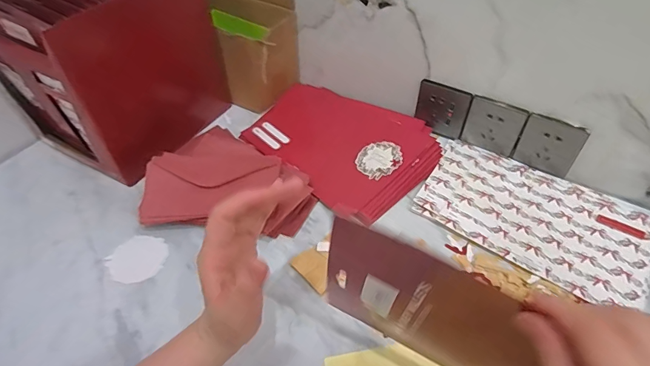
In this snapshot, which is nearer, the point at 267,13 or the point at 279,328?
the point at 279,328

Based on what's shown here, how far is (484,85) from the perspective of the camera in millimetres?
583

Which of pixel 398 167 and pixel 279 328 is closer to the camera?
pixel 279 328

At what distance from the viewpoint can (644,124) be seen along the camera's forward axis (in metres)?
0.500

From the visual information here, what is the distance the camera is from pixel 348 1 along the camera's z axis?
2.010 ft

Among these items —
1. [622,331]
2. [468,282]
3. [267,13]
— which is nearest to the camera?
[622,331]

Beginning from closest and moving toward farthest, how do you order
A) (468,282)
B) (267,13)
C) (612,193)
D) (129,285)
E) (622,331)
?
(622,331)
(468,282)
(129,285)
(612,193)
(267,13)

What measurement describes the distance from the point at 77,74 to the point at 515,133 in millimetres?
599

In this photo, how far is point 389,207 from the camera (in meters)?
0.569

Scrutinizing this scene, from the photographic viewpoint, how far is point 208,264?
31.1cm

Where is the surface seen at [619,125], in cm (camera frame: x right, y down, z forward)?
(39.8, -7.7, 51.6)

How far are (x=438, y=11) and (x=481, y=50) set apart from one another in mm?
82

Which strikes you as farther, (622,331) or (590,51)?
(590,51)

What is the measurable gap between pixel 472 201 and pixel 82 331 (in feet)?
1.686

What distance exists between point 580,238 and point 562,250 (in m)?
0.037

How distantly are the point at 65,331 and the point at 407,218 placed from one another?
430 mm

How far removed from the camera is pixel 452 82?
23.92 inches

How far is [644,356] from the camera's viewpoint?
0.581 feet

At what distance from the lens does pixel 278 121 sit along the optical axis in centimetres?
70.5

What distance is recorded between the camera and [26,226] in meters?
0.550

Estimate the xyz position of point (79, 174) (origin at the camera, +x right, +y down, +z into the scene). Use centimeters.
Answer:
(-35.2, -1.2, 60.4)

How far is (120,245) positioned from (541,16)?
0.611 m

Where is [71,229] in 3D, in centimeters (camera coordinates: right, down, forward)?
(-32.7, 6.1, 54.3)
